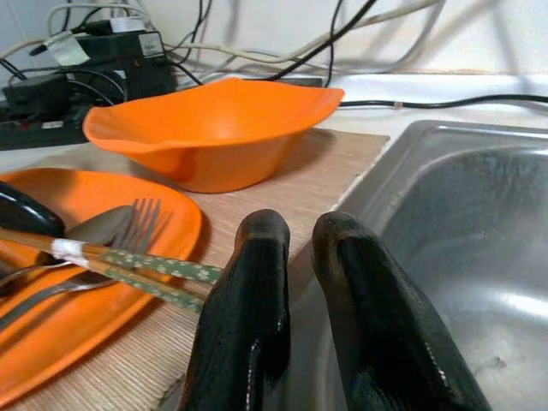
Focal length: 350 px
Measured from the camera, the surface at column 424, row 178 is 267 millimeters away.
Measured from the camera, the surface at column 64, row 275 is 173 millimeters away.
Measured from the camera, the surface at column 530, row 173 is 290 millimeters away.
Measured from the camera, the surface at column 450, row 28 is 369 millimeters away.
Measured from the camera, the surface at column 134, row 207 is 215 millimeters away.
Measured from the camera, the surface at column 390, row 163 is 280 millimeters away.
